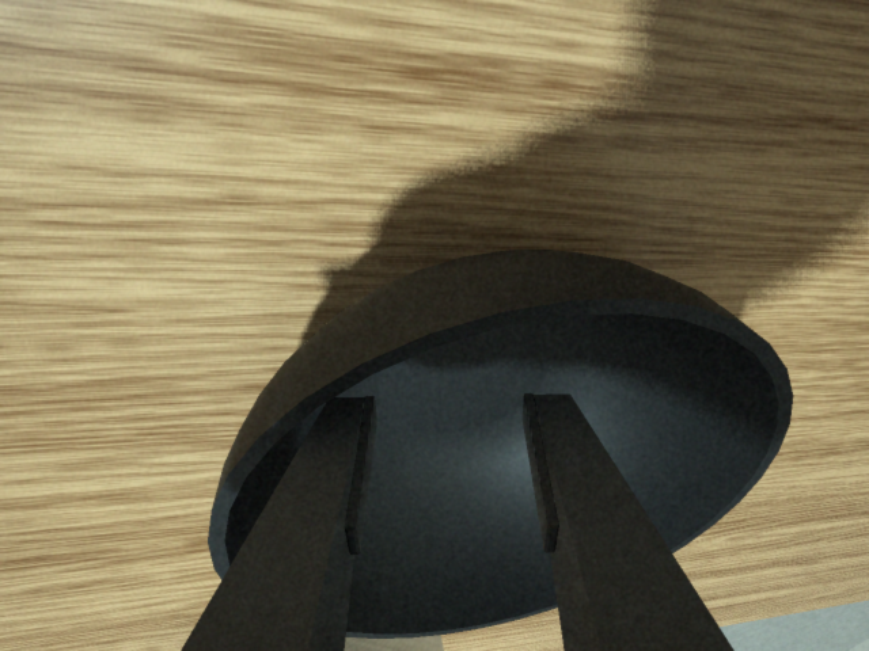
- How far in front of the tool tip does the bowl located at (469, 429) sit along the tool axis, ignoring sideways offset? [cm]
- 4.6 cm
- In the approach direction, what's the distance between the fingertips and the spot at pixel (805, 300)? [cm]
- 6.7 cm
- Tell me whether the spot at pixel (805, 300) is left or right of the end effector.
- right
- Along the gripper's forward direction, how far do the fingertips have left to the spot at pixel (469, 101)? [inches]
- 1.4 in
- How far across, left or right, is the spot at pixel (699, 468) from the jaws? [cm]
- 6.7 cm right
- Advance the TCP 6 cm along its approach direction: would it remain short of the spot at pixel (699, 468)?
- no
